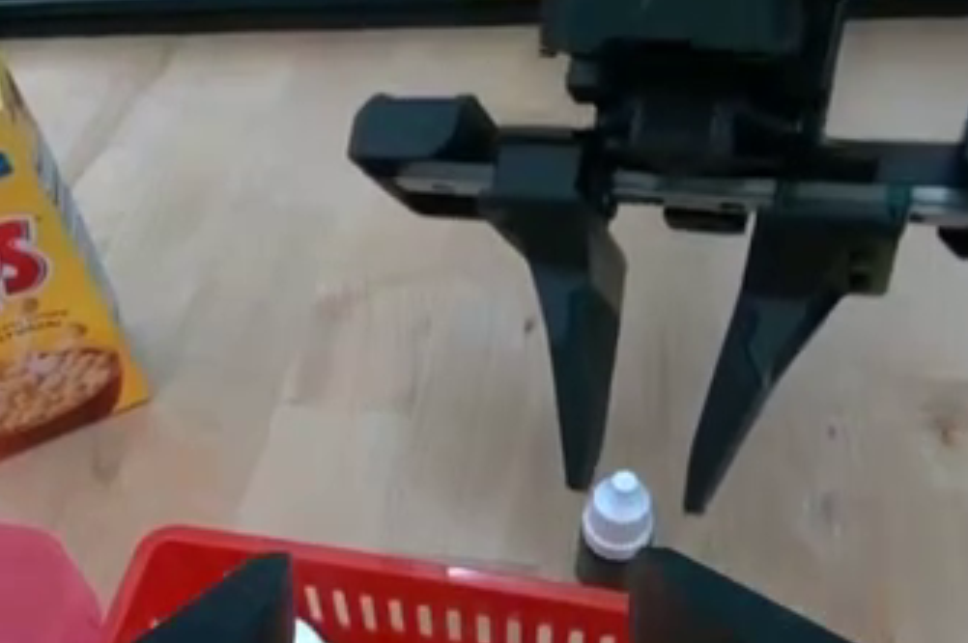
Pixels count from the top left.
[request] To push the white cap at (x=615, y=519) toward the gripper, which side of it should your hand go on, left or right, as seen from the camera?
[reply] right
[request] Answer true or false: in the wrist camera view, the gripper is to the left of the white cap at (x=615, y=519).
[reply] true
